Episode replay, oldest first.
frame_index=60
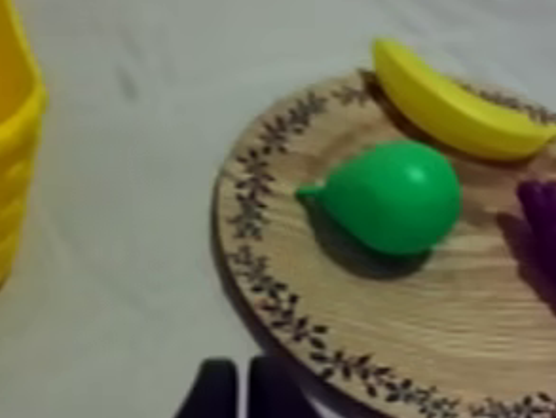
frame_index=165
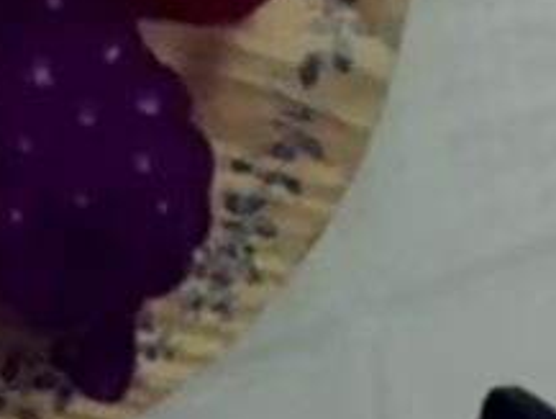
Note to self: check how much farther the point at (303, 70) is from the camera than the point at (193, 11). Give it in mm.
45 mm.
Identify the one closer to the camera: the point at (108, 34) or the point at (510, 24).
The point at (108, 34).
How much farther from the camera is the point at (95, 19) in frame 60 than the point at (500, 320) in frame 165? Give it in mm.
262 mm.
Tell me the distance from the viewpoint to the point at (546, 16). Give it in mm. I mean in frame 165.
322 mm.
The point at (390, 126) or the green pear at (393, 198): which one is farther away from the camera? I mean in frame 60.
The point at (390, 126).
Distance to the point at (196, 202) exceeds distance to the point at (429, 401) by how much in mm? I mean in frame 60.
101 mm.
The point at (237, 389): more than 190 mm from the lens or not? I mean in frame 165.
Yes.
